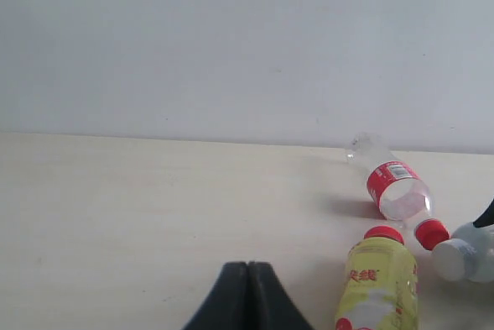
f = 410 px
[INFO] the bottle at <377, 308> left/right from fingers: 3.8 inches to the right
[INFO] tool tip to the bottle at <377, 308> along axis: 6.2 inches
